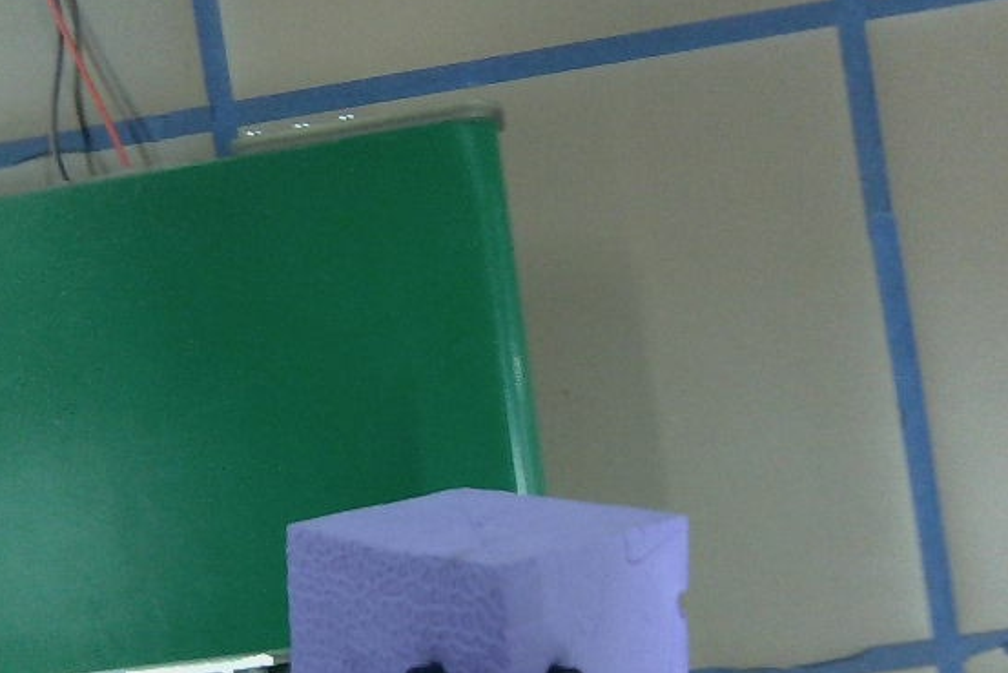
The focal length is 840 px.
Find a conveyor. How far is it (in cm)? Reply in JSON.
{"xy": [172, 414], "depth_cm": 26.7}
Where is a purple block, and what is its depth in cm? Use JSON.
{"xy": [491, 652], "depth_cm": 14.0}
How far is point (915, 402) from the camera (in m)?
0.320
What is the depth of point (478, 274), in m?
0.263
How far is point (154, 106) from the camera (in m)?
0.323
